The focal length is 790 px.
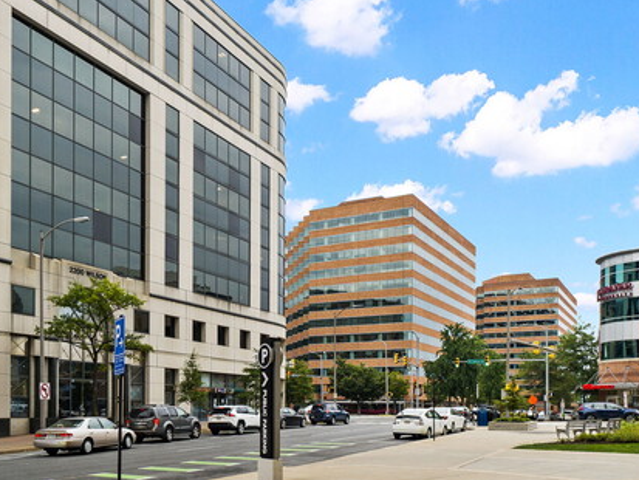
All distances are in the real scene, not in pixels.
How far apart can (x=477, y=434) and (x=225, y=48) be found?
36.8 metres

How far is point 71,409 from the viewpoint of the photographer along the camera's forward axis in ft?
140

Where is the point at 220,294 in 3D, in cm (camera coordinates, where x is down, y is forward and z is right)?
(423, 6027, -764)

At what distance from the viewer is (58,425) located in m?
27.6

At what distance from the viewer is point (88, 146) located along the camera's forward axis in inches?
1813

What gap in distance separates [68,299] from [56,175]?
856cm

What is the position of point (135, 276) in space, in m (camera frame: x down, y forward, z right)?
(2.33, 50.00, -11.81)

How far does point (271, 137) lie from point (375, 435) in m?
36.5

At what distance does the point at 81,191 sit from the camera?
44.9 metres

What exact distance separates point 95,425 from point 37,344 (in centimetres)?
1372

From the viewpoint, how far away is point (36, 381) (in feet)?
132

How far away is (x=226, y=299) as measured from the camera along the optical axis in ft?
201

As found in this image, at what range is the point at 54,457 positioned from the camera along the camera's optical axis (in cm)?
2690

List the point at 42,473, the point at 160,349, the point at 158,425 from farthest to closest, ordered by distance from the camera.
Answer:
1. the point at 160,349
2. the point at 158,425
3. the point at 42,473

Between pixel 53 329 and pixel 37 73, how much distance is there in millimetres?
14380

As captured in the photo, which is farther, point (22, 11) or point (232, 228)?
point (232, 228)

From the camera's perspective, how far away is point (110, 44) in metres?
48.3

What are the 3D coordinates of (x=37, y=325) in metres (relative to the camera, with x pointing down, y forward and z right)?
(4.46, 40.20, -14.64)

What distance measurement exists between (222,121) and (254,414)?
26.0 m

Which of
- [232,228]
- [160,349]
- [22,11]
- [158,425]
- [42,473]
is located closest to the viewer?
[42,473]

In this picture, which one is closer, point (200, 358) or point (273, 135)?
point (200, 358)

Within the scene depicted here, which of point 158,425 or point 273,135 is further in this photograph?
point 273,135

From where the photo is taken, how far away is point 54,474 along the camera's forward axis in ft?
65.7
